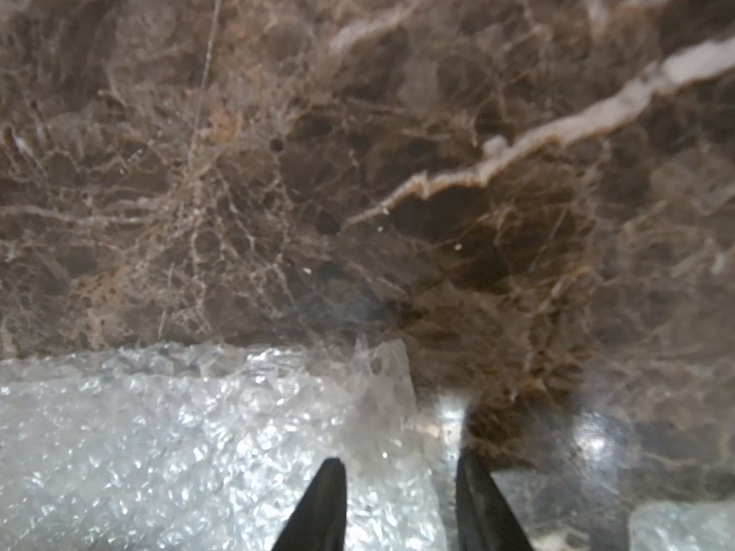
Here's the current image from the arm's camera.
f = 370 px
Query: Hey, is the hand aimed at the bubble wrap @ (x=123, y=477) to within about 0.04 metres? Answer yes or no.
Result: no
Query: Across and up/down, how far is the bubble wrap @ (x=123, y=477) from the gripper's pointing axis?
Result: 10.2 centimetres to the left; 3.6 centimetres down
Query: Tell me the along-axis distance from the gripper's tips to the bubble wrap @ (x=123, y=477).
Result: about 2.4 centimetres
